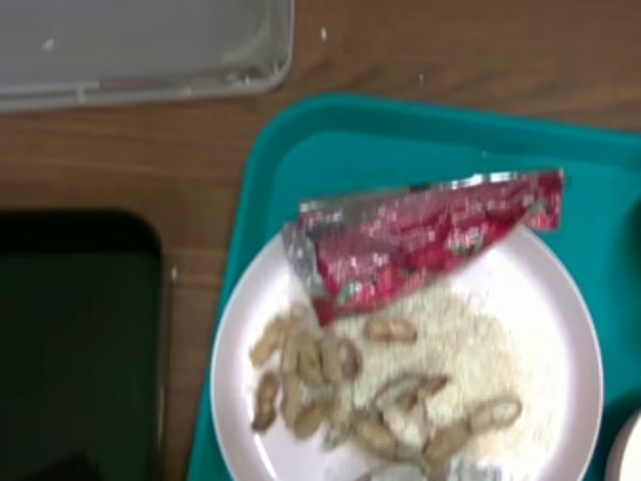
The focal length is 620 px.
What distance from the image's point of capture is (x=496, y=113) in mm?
350

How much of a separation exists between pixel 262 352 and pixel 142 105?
157 millimetres

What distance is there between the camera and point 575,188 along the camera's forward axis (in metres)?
0.332

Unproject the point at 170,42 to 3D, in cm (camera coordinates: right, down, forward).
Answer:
(-7.9, -10.6, 35.3)

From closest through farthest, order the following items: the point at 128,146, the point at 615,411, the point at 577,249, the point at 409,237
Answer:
1. the point at 409,237
2. the point at 615,411
3. the point at 577,249
4. the point at 128,146

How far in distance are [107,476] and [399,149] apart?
0.220 m

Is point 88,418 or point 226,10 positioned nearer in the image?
point 88,418

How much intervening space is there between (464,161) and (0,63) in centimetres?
25.8

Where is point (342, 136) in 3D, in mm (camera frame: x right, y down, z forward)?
(13, -57, 346)

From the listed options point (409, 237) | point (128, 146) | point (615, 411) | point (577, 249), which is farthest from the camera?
point (128, 146)

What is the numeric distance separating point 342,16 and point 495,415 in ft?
0.798

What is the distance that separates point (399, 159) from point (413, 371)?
4.71 inches

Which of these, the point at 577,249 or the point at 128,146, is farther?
the point at 128,146

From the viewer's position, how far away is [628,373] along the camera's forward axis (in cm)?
30.0

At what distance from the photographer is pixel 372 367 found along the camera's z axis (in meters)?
0.288

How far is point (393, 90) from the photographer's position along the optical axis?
1.174ft

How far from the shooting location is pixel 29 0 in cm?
37.2

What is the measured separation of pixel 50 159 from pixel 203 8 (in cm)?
11.5

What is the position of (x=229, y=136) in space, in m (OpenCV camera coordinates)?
(-0.048, -0.057, 0.354)

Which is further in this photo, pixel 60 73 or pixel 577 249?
pixel 60 73

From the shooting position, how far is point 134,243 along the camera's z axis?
323 mm

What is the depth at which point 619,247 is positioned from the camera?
0.320 metres

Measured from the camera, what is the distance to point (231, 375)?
0.298 meters
